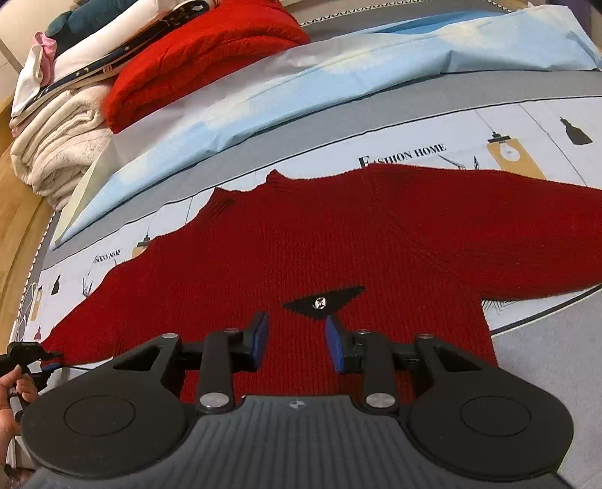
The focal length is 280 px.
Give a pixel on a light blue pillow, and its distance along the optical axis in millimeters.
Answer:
[338, 83], 473 millimeters

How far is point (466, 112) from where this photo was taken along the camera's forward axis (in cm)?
34.4

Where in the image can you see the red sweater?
[301, 255]

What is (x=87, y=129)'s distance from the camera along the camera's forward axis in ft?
2.054

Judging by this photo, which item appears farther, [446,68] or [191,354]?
[446,68]

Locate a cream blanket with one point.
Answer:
(57, 150)

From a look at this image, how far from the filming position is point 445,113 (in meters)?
0.359

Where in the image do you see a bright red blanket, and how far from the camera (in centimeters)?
(196,56), 48.4 centimeters

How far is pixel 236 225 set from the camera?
37.5cm

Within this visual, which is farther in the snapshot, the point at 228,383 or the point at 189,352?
the point at 189,352

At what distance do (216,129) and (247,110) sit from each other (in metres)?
0.078

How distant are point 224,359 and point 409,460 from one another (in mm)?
57

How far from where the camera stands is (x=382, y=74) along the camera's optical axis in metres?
0.434

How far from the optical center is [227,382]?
65mm

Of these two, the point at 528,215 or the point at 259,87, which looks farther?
the point at 259,87

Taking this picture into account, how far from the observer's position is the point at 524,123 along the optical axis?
29.1 cm

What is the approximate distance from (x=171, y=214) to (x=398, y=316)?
42.7 centimetres

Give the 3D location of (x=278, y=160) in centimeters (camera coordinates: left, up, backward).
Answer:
(3.2, 15.0, -43.9)

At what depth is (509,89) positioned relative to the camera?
13.06 inches

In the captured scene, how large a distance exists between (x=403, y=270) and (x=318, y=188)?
0.504ft

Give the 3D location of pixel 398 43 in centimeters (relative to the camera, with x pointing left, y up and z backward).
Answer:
(-22.1, 46.3, -46.6)
